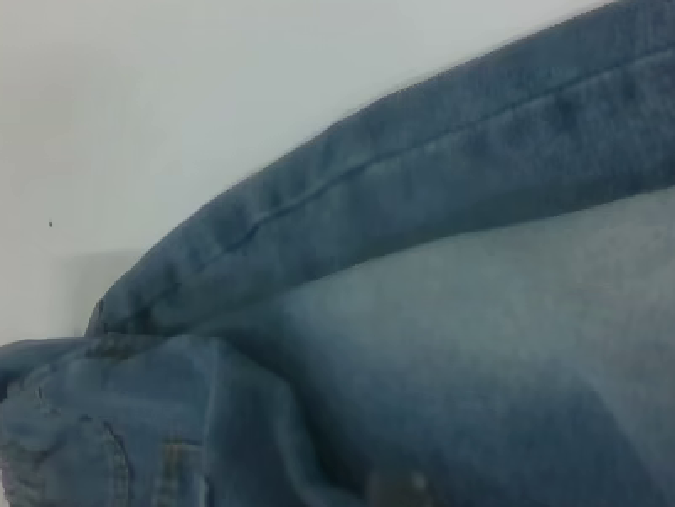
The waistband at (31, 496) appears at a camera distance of 42 cm.
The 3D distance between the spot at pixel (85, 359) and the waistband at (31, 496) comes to 10 cm.
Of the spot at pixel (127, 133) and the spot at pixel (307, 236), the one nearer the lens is the spot at pixel (307, 236).
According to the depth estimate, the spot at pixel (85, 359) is 36 cm from the camera.
